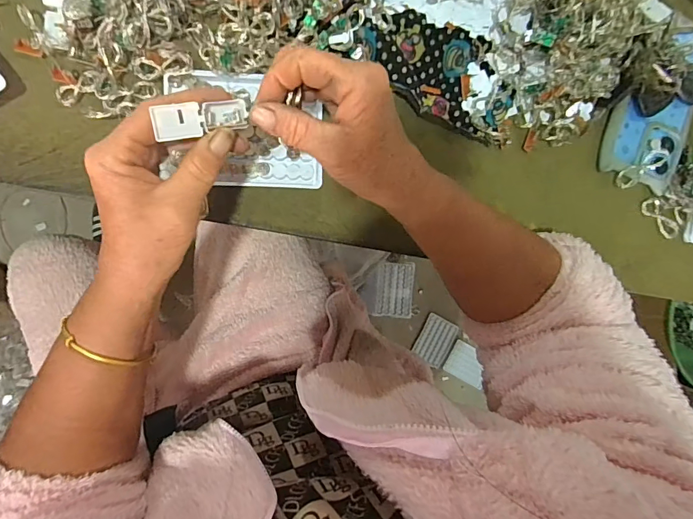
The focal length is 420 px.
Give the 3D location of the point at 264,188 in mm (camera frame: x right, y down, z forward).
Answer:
(-72, -62, 359)

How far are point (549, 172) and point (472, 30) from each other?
6.02 inches

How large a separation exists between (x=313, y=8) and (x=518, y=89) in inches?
7.96

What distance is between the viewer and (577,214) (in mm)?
432

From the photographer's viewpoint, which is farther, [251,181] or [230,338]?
[230,338]

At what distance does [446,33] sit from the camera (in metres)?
0.381

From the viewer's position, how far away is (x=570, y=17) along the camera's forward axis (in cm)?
37.8

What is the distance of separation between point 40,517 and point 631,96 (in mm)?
584

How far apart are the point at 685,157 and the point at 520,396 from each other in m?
0.327

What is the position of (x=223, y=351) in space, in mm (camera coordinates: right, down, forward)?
(-140, 105, 465)

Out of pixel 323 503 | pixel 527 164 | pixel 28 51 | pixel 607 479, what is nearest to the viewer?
pixel 607 479

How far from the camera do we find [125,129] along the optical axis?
23.1 cm

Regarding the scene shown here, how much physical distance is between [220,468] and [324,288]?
0.284m

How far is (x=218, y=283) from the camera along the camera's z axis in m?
0.517

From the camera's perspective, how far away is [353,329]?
0.515 metres

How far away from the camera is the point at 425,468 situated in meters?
0.237

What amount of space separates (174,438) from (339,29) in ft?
1.197

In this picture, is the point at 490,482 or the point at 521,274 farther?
the point at 521,274

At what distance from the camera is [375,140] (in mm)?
253

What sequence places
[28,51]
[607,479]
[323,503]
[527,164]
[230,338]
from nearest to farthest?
[607,479] < [323,503] < [28,51] < [527,164] < [230,338]

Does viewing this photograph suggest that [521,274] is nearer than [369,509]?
No

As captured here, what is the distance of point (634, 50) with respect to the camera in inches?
16.40

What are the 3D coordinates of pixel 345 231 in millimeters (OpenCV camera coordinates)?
(-2, -26, 380)
